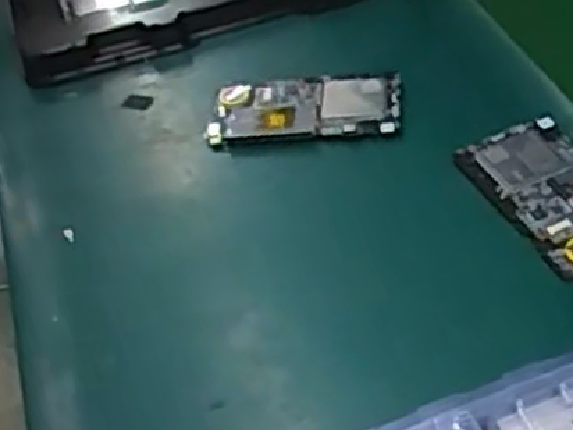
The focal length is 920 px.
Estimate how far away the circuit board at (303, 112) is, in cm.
60.3
